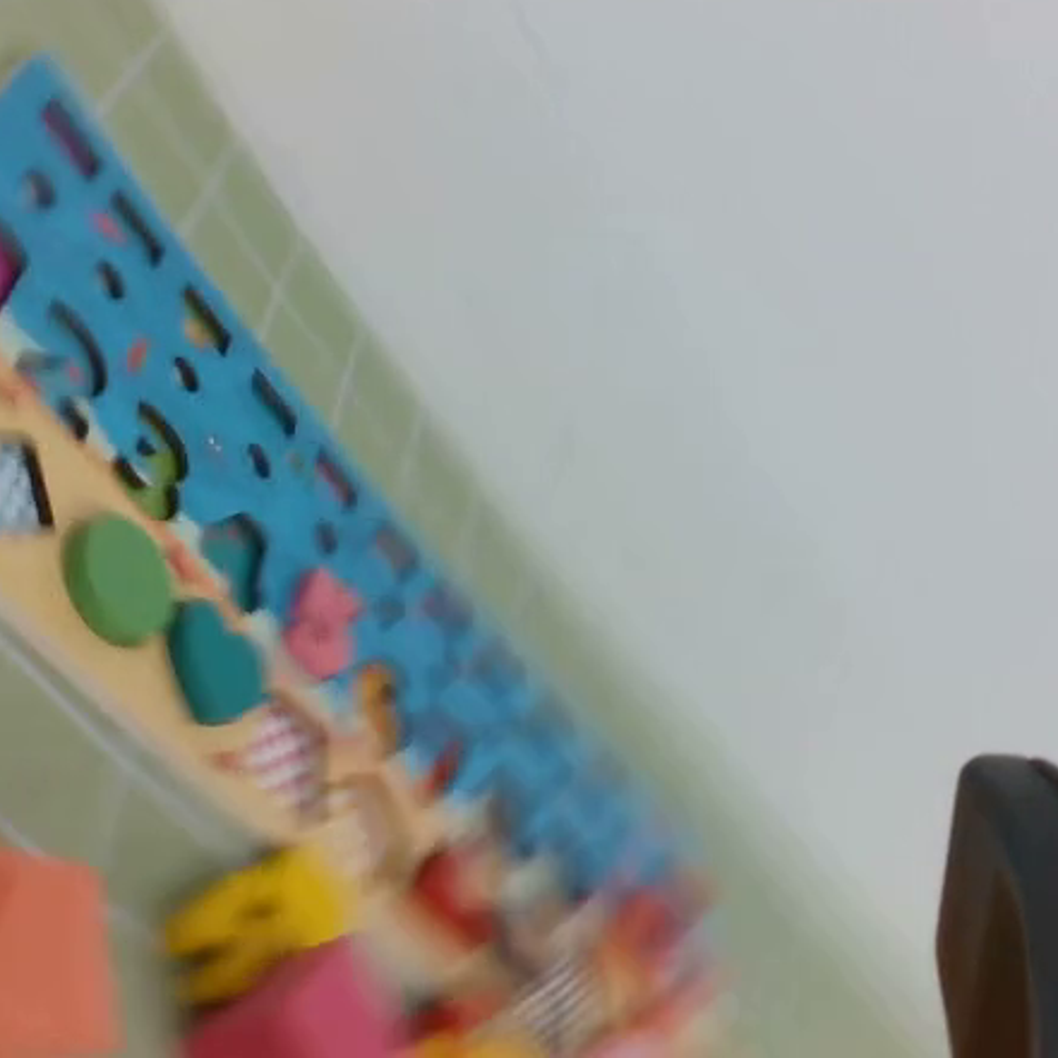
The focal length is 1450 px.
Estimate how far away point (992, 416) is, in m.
0.671
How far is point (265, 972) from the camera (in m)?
0.359
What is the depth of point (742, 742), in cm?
79.6
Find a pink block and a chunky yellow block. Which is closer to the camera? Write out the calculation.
Pink block: at (322, 1008), depth: about 34.1 cm
Chunky yellow block: at (279, 908), depth: about 38.2 cm
Compare the depths: 34.1 < 38.2
Answer: pink block
